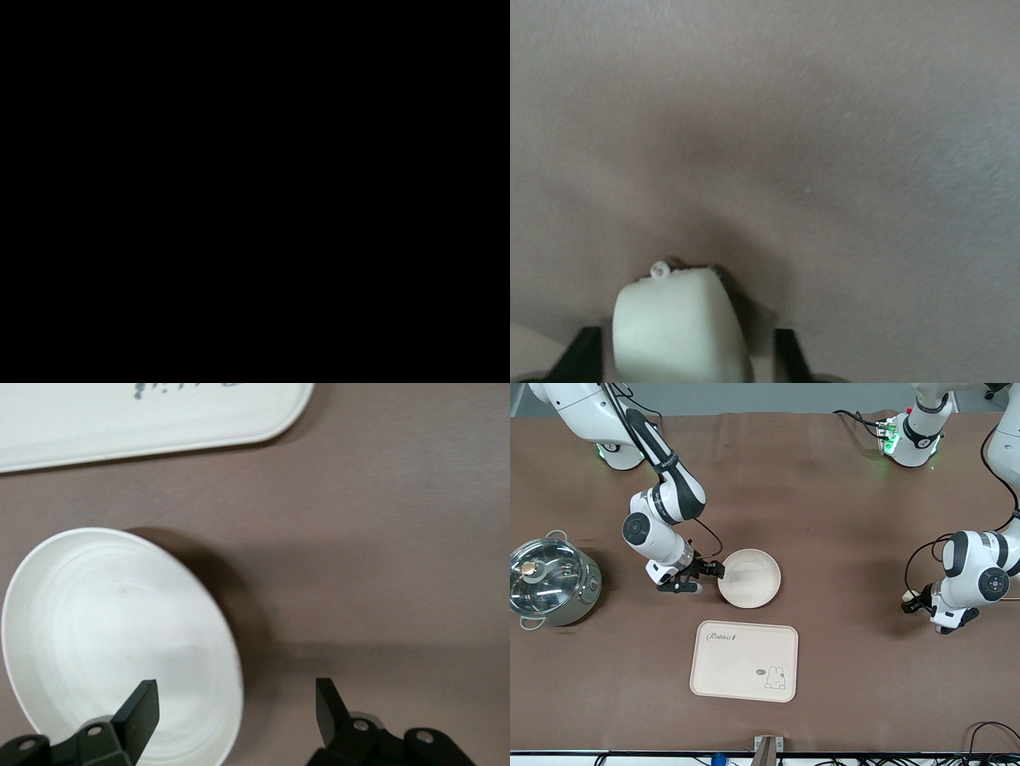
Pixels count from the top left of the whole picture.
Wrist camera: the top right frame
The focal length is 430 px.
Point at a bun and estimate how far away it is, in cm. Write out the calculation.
Position in the image: (683, 375)
Edges: (618, 378), (746, 345)
Size in the image = sqrt((746 - 618)^2 + (378 - 345)^2) = 132 px
Physical size ≈ 3.9 cm
Distance = focal length * physical size / size in the image = 430 * 3.9 / 132 = 12.7 cm
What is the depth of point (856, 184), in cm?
14.0
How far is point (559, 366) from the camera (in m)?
0.126
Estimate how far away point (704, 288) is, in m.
0.130
